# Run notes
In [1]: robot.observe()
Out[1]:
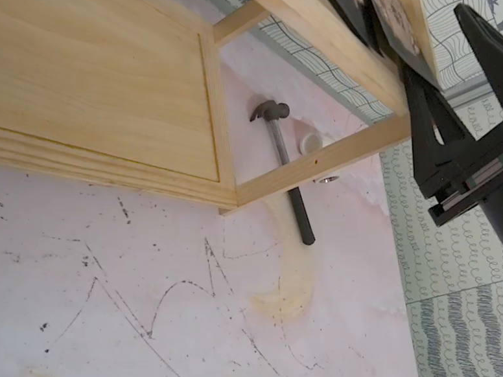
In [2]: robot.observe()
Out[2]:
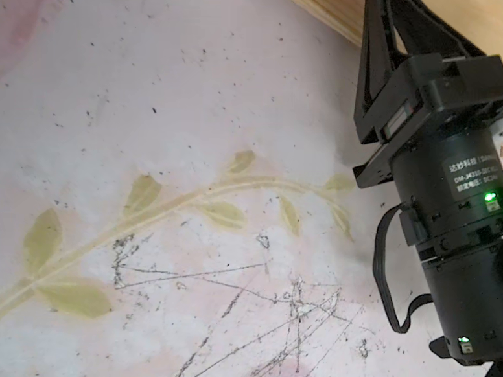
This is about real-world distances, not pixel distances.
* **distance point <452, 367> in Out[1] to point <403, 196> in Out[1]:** 32.2 cm
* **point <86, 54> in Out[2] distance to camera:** 22.7 cm
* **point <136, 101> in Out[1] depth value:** 37.9 cm
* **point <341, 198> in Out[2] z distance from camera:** 29.5 cm
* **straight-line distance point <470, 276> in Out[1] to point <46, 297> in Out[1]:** 66.2 cm
